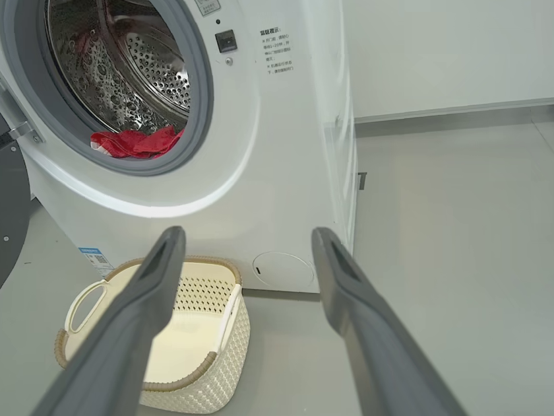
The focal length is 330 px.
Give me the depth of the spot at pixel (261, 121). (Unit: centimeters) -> roughly 36.3 cm
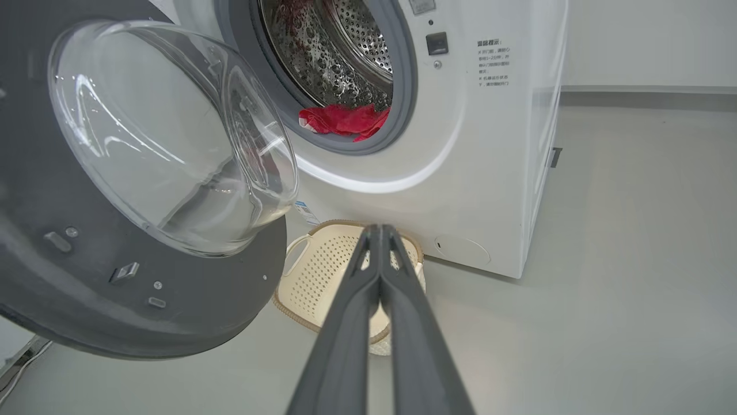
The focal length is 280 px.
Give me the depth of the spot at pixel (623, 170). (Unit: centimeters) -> roughly 57.6 cm
